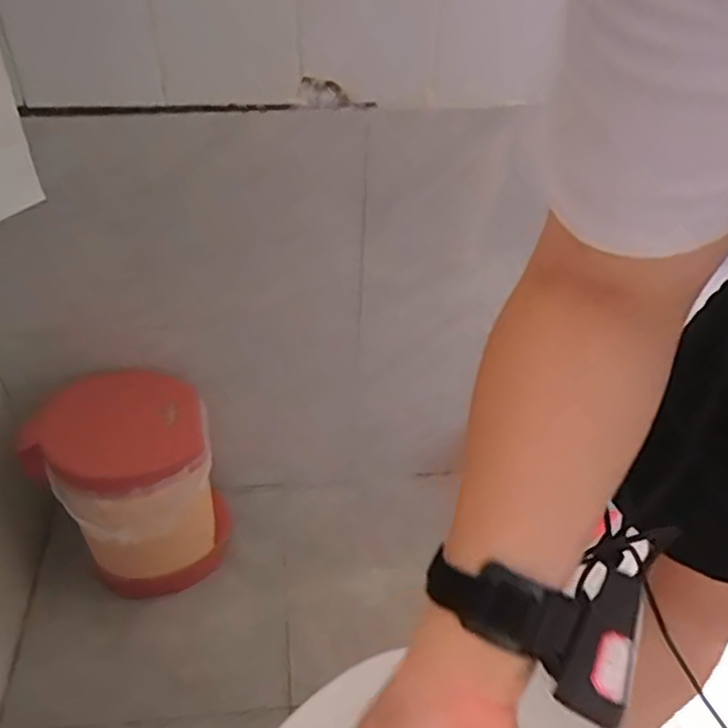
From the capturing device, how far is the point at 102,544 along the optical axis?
2.860 feet

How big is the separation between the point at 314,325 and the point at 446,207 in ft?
0.81

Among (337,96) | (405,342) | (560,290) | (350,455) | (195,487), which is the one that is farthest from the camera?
(350,455)

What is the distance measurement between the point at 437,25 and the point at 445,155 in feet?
0.48

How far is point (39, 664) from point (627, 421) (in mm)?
884

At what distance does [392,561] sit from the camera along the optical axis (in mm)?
988

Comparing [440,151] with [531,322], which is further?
[440,151]

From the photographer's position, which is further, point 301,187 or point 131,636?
point 131,636

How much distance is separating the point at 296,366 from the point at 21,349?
37.5 cm

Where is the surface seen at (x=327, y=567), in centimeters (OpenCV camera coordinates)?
(-5.6, 31.3, 98.8)

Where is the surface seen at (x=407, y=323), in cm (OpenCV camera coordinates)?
(6.4, -6.0, 97.7)

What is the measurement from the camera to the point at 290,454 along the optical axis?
108.2 centimetres

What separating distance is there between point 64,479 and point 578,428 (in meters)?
0.69

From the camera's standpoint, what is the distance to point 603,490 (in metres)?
0.34

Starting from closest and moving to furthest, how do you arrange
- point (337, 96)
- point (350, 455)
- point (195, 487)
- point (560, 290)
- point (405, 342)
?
point (560, 290), point (337, 96), point (195, 487), point (405, 342), point (350, 455)

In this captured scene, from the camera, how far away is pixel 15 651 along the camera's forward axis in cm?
87.7

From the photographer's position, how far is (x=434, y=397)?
1.10 m

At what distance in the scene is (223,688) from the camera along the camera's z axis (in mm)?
904

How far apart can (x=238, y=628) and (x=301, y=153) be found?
675mm

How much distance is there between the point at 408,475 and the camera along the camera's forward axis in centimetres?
120.4

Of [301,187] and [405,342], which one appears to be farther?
[405,342]

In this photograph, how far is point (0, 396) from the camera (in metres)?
0.86

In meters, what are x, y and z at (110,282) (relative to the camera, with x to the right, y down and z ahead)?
(-0.349, -0.112, 0.890)
